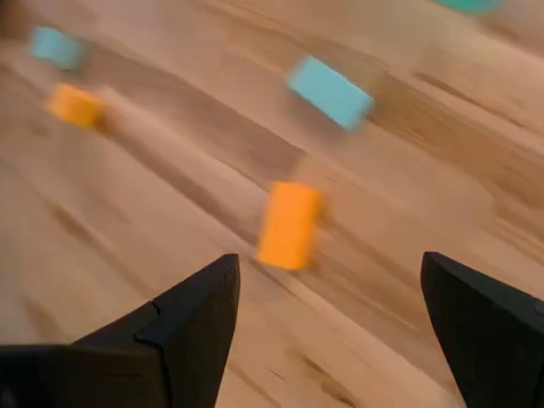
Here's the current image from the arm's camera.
Does the teal block @ (x=316, y=83) span more than 1 centimetre in width? Yes or no?
Yes
In screen terms, is the teal block @ (x=316, y=83) up or down from the small orange block @ (x=294, y=204)?
Up
Quick check: is the small orange block @ (x=294, y=204) less than 9 centimetres wide? Yes or no?
Yes
